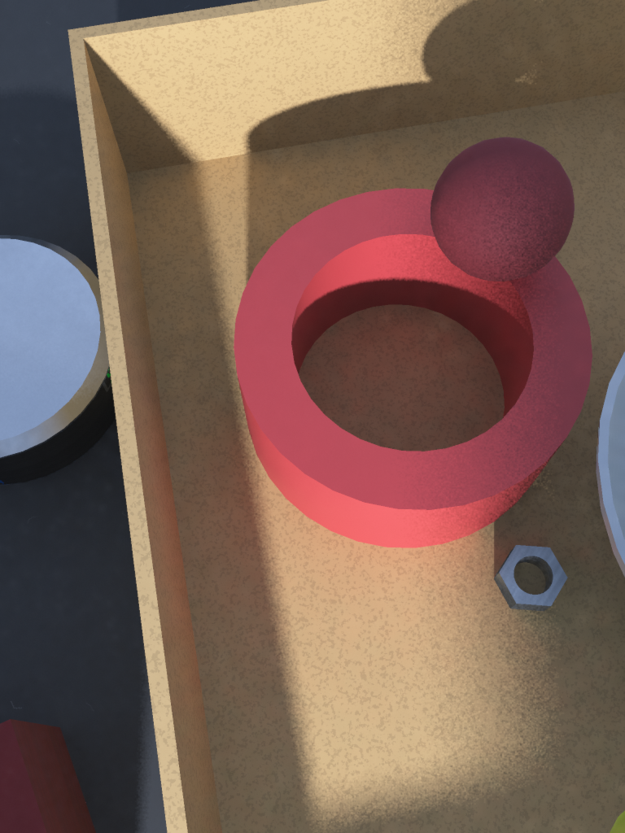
The range from the camera to the nut at pixel (547, 568) is 296 mm.
In this image, the depth of the ball at pixel (502, 209) is roughly 253 mm.
From the look of it, the spot at (456, 788) is 277 mm from the camera.
Relative to the camera, the spot at (63, 275) sits at a depth of 309 mm.
